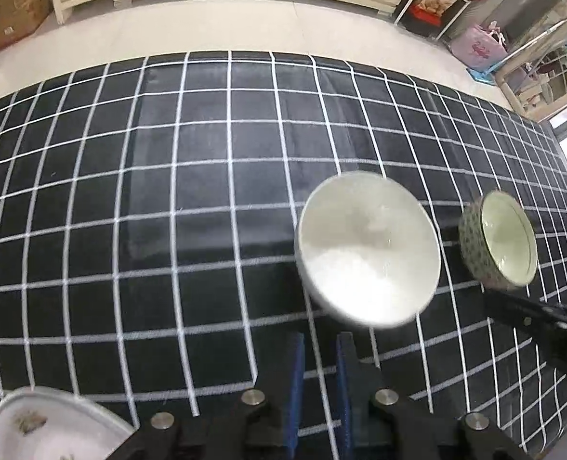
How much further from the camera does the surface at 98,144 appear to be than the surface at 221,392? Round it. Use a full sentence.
The depth gap between the surface at 221,392 and the farther surface at 98,144 is 5 cm.
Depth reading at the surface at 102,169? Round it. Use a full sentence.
The surface at 102,169 lies at roughly 23 cm from the camera.
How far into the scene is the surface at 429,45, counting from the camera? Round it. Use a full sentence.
The estimated depth of the surface at 429,45 from the camera is 124 cm.
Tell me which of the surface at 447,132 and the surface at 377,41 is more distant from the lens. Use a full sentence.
Between the surface at 377,41 and the surface at 447,132, the one that lies farther from the camera is the surface at 377,41.
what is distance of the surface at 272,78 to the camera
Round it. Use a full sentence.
The distance from the camera to the surface at 272,78 comes out to 30 cm.
